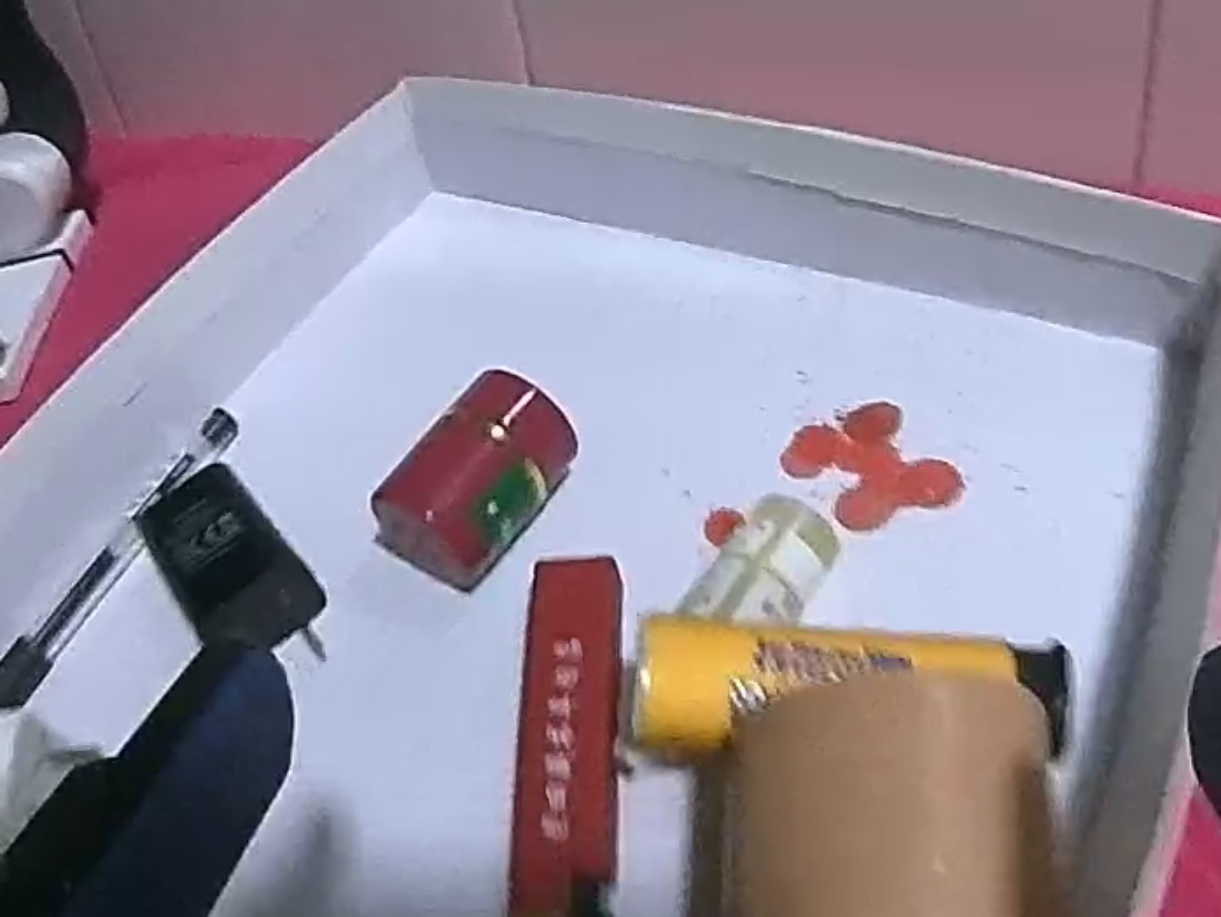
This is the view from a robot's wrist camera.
<question>To drag the blurred brown tape roll away from the red cylinder at <480, 478>, should I pull it leftward in the picture?</question>
<answer>No</answer>
<question>If sunlight bounced off a mirror at the lighter and landed on the blurred brown tape roll, which way in the frame would the reflected light travel, left or right?</question>
<answer>Right</answer>
<question>Reading the photo as a north-up map, which of the lighter or the red cylinder at <480, 478> would you reach first when walking in from its southern edge?</question>
<answer>The lighter</answer>
<question>Moving the blurred brown tape roll and the red cylinder at <480, 478> only sideways so that one eclipses the other as seen from the camera, which gets eclipsed, the blurred brown tape roll or the red cylinder at <480, 478>?</question>
<answer>The red cylinder</answer>
